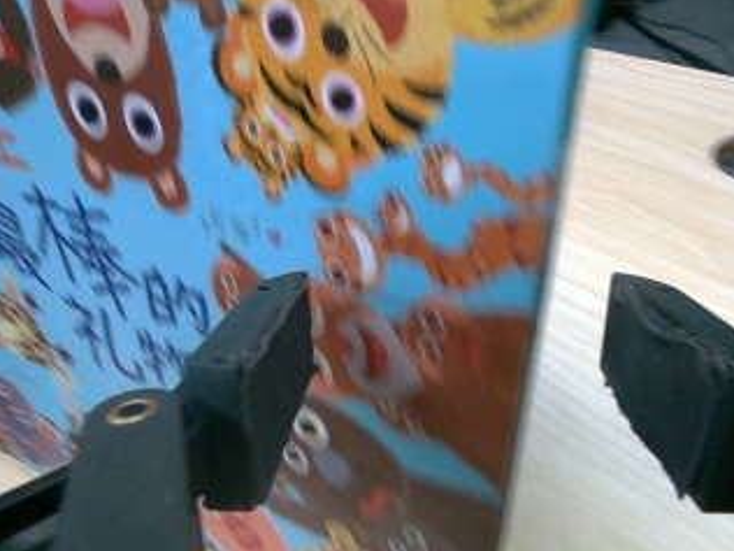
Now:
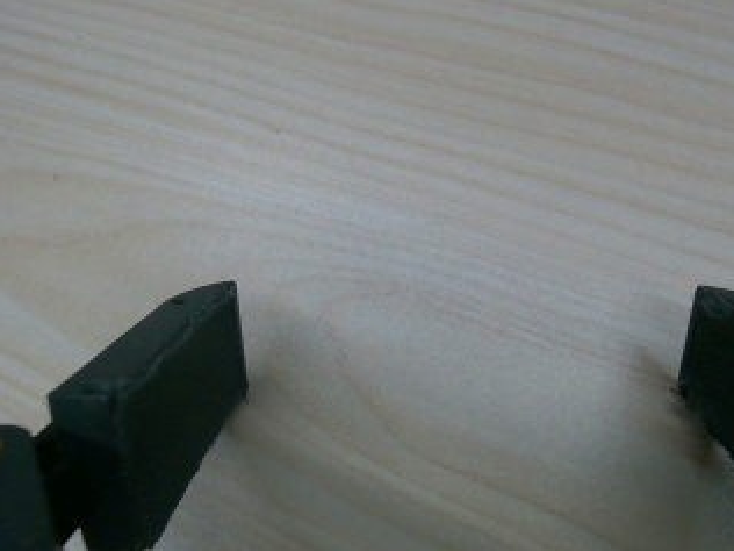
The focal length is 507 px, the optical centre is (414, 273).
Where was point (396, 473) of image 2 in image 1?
out of view
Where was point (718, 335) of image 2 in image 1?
on the gripper
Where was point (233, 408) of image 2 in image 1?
on the gripper
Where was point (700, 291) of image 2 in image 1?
on the gripper
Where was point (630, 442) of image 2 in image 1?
out of view
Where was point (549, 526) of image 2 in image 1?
out of view
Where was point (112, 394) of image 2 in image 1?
on the gripper
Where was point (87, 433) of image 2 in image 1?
on the gripper
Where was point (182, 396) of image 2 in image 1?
on the gripper
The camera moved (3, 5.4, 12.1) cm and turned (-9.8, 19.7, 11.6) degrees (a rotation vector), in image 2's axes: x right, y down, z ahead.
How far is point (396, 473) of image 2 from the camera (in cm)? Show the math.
In image 1: out of view, so can't triangulate
Estimated depth ≈ 9.3 cm
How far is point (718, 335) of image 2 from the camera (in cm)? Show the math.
In image 1: it moves with the camera, so can't triangulate
Estimated depth ≈ 7.7 cm
